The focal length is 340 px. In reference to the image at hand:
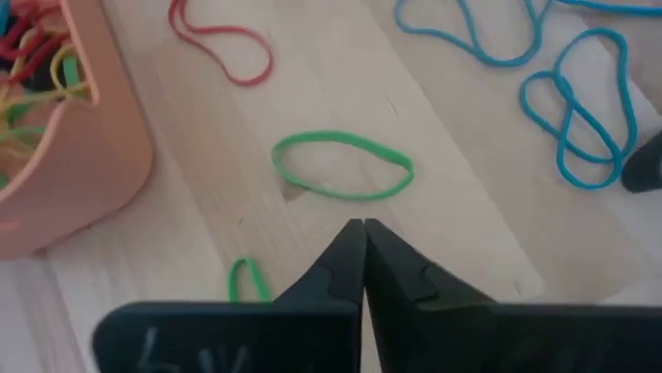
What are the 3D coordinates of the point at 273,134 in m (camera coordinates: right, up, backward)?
(-0.032, 0.029, -0.190)

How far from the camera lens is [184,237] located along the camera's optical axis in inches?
7.33

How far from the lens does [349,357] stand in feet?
0.116

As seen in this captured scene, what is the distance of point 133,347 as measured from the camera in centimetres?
3.4

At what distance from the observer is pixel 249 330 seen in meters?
0.034

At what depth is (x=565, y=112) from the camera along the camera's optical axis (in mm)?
172

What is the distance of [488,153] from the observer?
0.174m

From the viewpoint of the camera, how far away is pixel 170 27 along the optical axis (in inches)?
8.30

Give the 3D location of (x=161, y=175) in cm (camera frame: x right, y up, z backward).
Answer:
(-9.8, 0.6, -19.4)

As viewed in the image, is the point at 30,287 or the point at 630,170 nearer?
the point at 630,170

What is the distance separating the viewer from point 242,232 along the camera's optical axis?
183mm

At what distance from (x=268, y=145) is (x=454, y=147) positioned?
0.331 ft

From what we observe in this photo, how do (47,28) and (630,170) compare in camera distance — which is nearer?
(630,170)

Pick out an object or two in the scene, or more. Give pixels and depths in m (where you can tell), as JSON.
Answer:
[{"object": "bin", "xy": [62, 156], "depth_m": 0.123}, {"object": "green band", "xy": [341, 165]}]

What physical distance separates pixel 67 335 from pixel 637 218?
303mm

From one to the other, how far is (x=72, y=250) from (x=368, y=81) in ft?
0.645

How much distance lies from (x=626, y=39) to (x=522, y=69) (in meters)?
0.054
